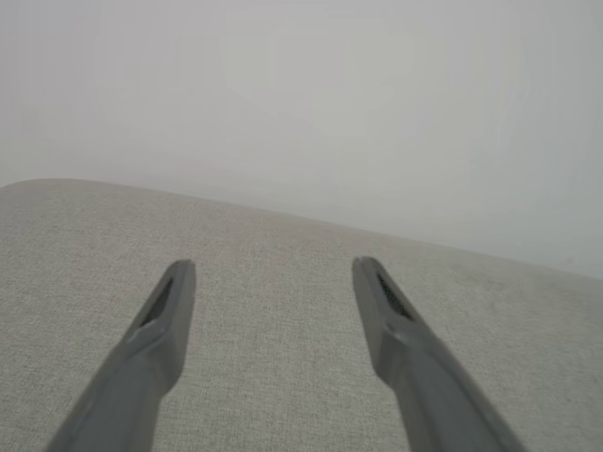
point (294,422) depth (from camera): 23.8cm
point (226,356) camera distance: 26.7cm
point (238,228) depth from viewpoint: 40.3cm
